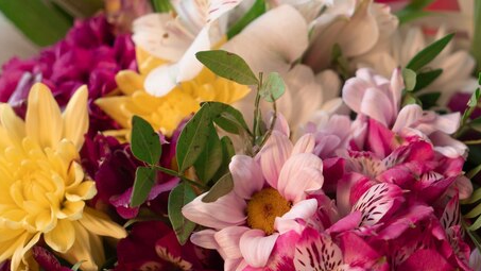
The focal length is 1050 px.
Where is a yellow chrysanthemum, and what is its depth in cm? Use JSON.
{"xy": [169, 102], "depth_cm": 43.8}
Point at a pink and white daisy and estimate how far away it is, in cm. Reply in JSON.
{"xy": [259, 203], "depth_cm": 39.1}
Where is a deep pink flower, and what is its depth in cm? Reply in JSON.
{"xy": [158, 263], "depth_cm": 40.7}
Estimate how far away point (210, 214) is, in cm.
37.9
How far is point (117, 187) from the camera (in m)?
0.405
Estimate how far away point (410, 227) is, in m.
0.367
